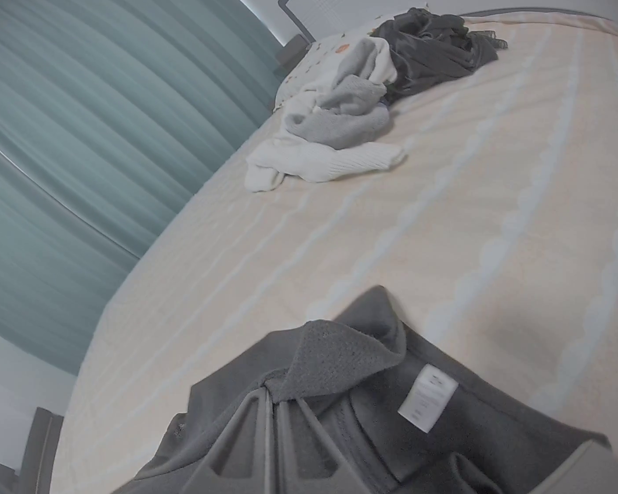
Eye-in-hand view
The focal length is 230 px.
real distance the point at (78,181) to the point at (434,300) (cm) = 172.5
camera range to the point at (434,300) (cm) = 14.0
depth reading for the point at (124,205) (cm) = 113.0
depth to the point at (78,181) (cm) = 93.5
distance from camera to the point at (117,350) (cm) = 42.6
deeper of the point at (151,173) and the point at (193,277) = point at (151,173)
